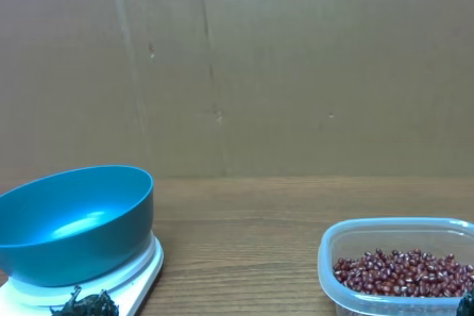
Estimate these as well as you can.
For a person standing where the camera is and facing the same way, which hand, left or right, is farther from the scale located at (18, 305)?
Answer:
right
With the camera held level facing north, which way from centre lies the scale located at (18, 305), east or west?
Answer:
west
